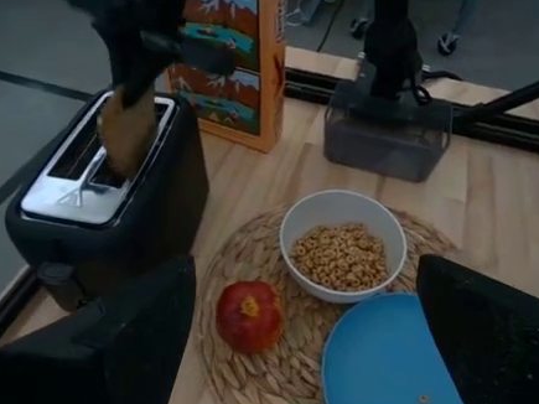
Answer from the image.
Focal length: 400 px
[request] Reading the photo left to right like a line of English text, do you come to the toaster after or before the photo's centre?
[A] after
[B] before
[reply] B
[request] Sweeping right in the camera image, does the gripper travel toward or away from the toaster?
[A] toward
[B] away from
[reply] B
